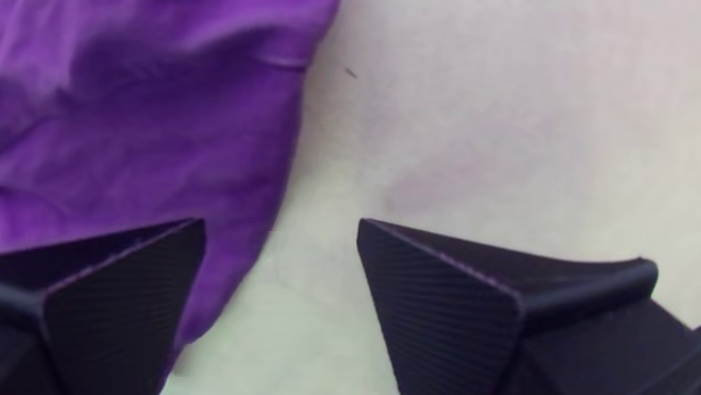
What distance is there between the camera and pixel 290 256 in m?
0.136

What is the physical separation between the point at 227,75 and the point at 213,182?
0.116 ft

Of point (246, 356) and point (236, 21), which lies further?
point (246, 356)

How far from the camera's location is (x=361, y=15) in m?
0.100

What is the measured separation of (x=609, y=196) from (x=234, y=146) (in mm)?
134

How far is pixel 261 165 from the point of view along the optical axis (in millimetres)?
116

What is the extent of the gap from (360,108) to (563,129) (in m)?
0.068

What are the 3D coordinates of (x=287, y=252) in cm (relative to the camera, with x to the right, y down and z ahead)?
(-2.2, 1.9, 13.5)

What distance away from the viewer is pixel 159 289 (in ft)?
0.244

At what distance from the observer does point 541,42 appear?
0.101 metres

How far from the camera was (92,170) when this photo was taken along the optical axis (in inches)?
4.40

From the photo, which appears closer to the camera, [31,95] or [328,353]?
[31,95]

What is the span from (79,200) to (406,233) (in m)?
0.111

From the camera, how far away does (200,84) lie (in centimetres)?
9.9

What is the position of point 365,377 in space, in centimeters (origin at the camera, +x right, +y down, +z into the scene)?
(1.0, 8.2, 16.5)

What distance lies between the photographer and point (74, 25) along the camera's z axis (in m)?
0.089

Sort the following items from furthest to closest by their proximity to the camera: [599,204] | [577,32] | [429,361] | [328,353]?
[328,353] → [599,204] → [577,32] → [429,361]

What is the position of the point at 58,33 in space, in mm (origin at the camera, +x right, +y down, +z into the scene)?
(-94, -50, 92)

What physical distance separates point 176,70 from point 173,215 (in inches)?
1.88

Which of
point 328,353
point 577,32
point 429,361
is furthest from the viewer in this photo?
point 328,353

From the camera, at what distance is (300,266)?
13.8 centimetres

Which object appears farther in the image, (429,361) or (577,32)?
(577,32)

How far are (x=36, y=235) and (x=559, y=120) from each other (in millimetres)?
194
